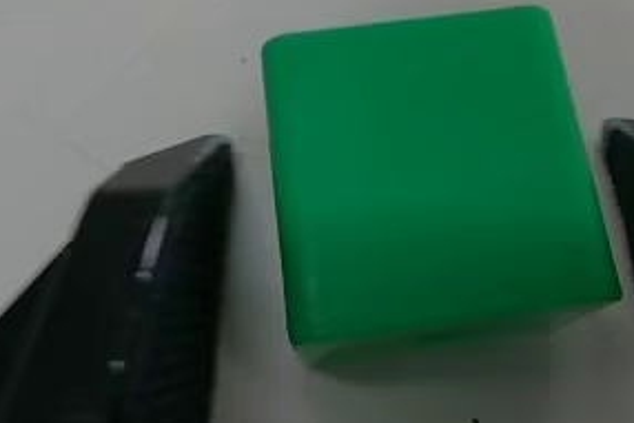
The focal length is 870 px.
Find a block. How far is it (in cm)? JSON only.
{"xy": [428, 171], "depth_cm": 8.3}
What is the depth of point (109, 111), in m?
0.107
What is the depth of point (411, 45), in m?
0.088
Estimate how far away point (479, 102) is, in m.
0.086
